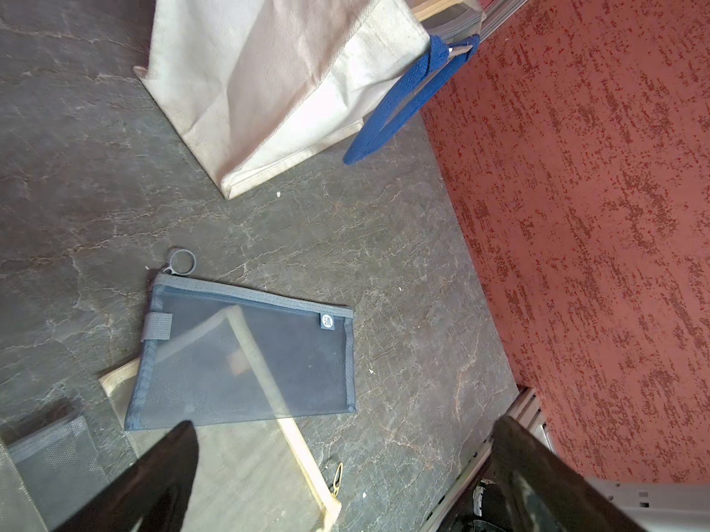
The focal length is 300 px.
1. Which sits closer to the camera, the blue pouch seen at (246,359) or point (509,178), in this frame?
The blue pouch seen at (246,359), it seems.
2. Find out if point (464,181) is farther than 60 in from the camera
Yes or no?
No.
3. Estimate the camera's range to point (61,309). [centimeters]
I'd estimate 21.7 cm.
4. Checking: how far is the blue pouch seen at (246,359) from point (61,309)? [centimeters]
The distance is about 14.7 cm.
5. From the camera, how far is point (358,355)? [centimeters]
About 38.9 cm from the camera.
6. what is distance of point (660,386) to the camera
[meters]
Estimated at 0.538 m.
